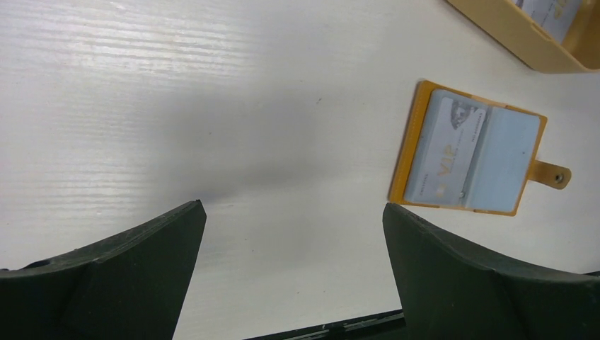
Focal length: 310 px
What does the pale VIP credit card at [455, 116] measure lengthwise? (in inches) 3.7
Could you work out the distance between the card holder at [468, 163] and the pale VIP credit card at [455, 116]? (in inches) 1.9
